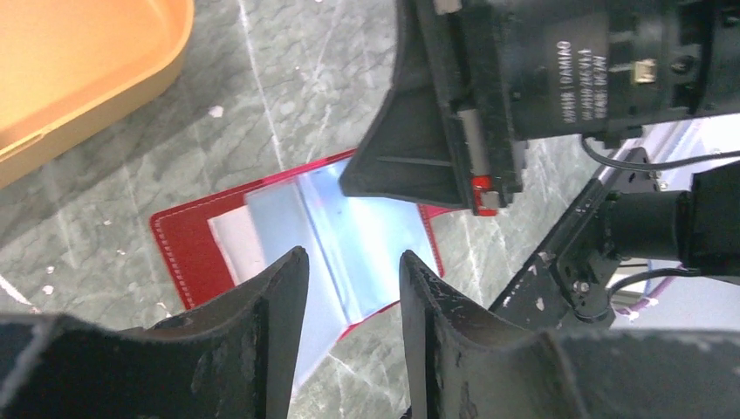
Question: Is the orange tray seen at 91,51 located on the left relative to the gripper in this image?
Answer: yes

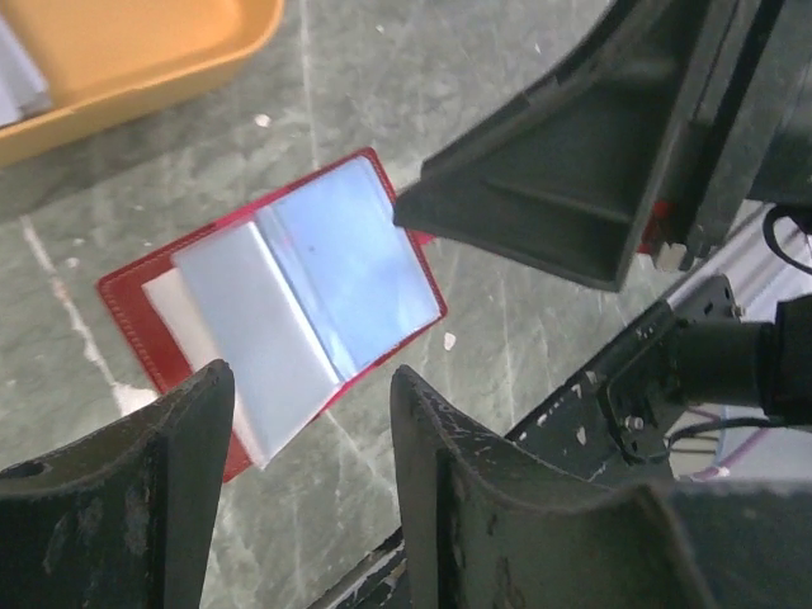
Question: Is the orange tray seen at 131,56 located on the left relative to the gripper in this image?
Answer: yes

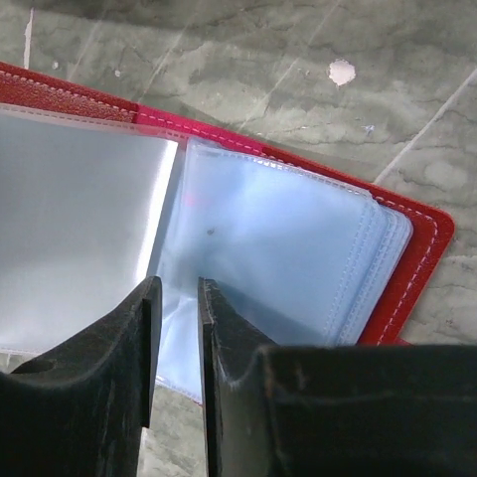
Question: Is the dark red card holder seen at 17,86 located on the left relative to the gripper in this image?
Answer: yes

